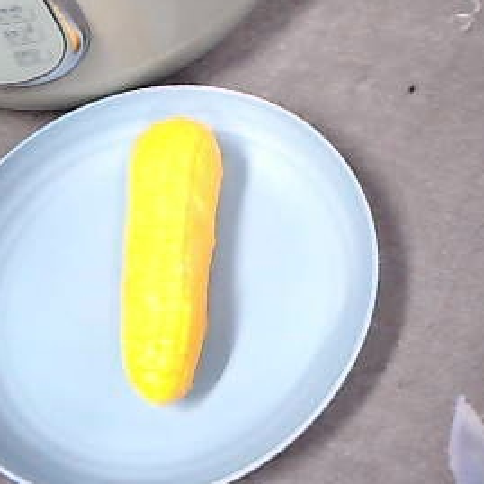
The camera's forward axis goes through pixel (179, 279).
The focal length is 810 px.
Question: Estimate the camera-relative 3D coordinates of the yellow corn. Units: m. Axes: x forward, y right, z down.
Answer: (0.355, -0.002, -0.051)

